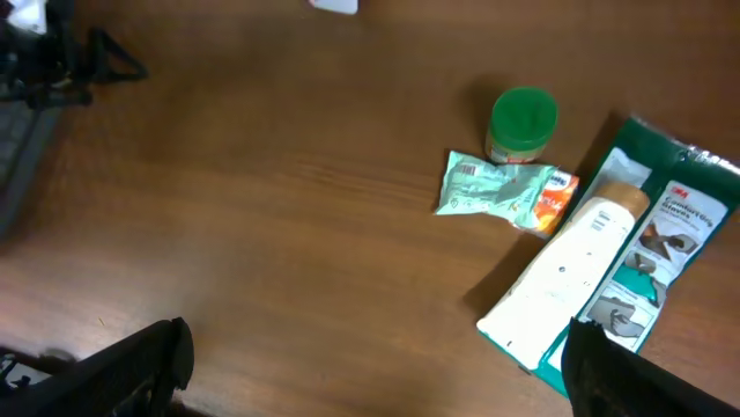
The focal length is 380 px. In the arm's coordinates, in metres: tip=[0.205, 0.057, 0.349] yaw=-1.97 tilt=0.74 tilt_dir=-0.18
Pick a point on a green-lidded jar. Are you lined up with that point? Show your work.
Green-lidded jar: at (525, 108)
Where the gripper would land if lowered straight down: (427, 327)
Gap right in the picture ≈ 0.113 m
Gap up in the picture ≈ 0.221 m
Picture right, in the arm's axes = (cos(yaw), sin(yaw)) = (cos(-1.97), sin(-1.97)) = (-0.389, -0.921)
Picture up, in the arm's axes = (-sin(yaw), cos(yaw)) = (0.921, -0.389)
Move = gap right * picture right + gap up * picture up = 0.113 * (-0.389, -0.921) + 0.221 * (0.921, -0.389) = (0.160, -0.190) m
Goal = tip + move = (0.205, 0.057) + (0.160, -0.190) = (0.365, -0.133) m
Length of the move = sqrt(0.160^2 + (-0.190)^2) = 0.248 m
Lined up (within 0.02 m)? 0.248 >= 0.02, so no
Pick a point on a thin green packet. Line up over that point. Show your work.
Thin green packet: at (497, 190)
Where the gripper would land if lowered straight down: (427, 327)
Gap right in the picture ≈ 0.085 m
Gap up in the picture ≈ 0.150 m
Picture right, in the arm's axes = (cos(yaw), sin(yaw)) = (cos(-1.97), sin(-1.97)) = (-0.389, -0.921)
Picture up, in the arm's axes = (-sin(yaw), cos(yaw)) = (0.921, -0.389)
Move = gap right * picture right + gap up * picture up = 0.085 * (-0.389, -0.921) + 0.150 * (0.921, -0.389) = (0.105, -0.137) m
Goal = tip + move = (0.205, 0.057) + (0.105, -0.137) = (0.310, -0.080) m
Length of the move = sqrt(0.105^2 + (-0.137)^2) = 0.173 m
Lined up already (within 0.02 m)? 0.173 >= 0.02, so no
